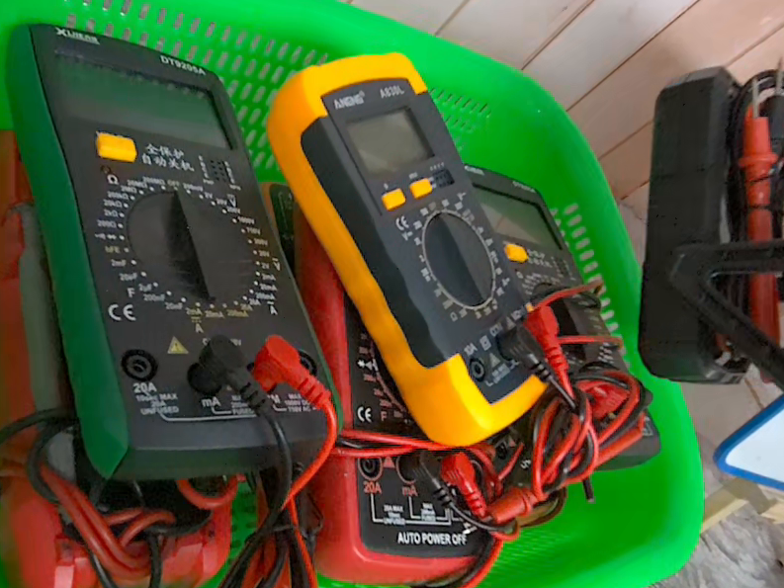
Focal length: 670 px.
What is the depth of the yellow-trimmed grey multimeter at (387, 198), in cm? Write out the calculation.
Physical size ~ 13.7 cm
Edge pixels: (320, 65), (504, 426)
Apparent size = sqrt((504 - 320)**2 + (426 - 65)**2) = 405 px
Depth = focal length * physical size / apparent size = 670 * 13.7 / 405 = 22.7 cm
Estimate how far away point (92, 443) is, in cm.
18.1
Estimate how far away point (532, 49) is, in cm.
49.7
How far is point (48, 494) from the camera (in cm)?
19.4
